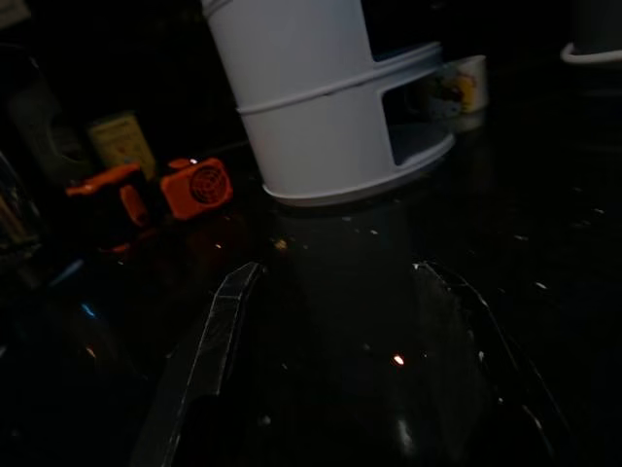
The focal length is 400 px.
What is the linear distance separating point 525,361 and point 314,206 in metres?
0.34

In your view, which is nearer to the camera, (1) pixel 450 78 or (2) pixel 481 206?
(2) pixel 481 206

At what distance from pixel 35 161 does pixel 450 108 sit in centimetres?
49.0

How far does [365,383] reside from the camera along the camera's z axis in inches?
6.88

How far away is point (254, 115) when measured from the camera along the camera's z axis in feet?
1.30

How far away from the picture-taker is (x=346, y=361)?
191mm

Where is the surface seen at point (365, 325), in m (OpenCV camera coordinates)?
(0.029, 0.052, 0.213)

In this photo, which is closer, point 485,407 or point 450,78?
point 485,407

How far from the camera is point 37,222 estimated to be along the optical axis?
0.45m

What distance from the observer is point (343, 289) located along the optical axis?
25.2 centimetres

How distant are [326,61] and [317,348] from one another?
0.25m

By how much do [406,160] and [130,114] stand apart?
1.247ft

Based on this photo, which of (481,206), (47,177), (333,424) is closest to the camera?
(333,424)

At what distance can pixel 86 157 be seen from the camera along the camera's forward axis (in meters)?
0.51

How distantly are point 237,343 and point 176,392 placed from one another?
0.01 metres

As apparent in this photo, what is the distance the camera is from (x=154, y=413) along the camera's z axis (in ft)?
0.21

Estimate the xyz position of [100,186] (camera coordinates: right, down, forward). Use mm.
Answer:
(-237, -48, 439)

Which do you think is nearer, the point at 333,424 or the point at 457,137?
the point at 333,424

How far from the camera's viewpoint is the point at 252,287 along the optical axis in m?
0.09

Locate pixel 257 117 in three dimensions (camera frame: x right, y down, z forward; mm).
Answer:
(-55, -112, 395)

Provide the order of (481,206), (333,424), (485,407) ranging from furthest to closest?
(481,206)
(333,424)
(485,407)

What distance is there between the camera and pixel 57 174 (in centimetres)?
46.3

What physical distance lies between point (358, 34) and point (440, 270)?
0.29 meters
